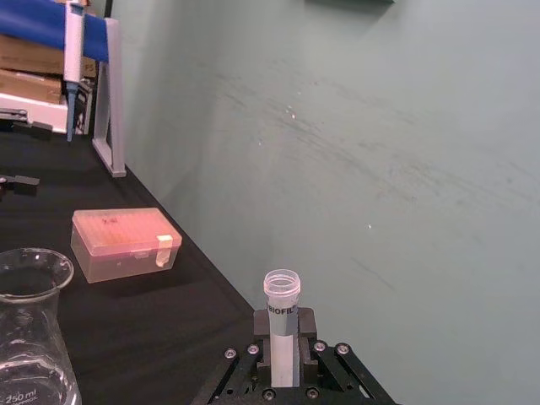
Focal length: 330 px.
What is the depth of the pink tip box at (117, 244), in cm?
41.2
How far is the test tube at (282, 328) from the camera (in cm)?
15.3
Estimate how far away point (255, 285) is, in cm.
95.9
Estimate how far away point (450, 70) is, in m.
0.581
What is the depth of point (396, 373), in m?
0.677
